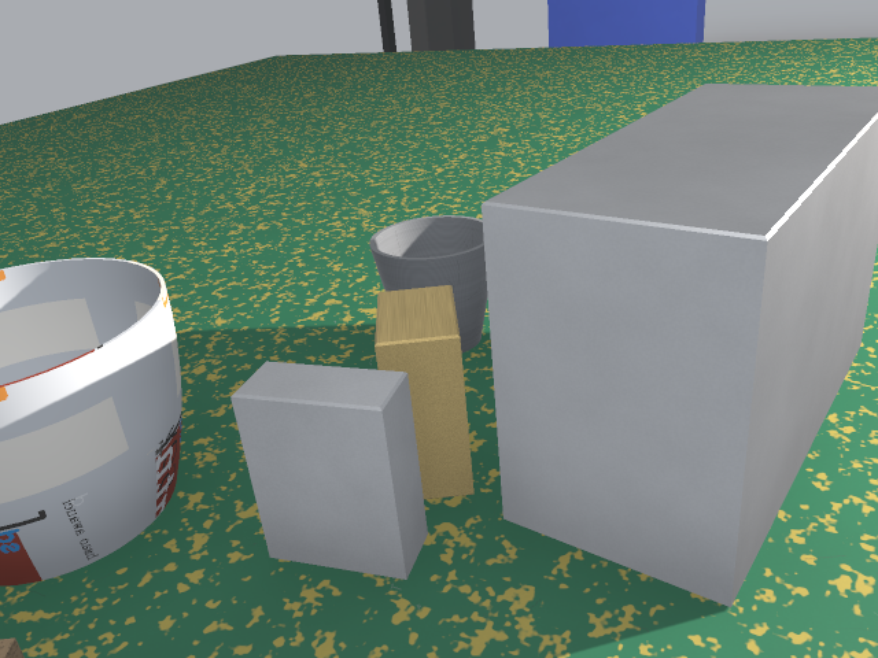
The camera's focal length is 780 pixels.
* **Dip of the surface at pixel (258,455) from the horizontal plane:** 90°
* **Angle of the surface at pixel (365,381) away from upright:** 90°
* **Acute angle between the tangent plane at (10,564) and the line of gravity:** 17°
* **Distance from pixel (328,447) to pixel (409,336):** 0.046 m
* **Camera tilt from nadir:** 64°
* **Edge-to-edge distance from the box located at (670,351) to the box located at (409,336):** 0.016 m
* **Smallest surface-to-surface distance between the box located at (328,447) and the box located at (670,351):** 0.026 m
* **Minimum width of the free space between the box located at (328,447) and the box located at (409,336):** 0.014 m
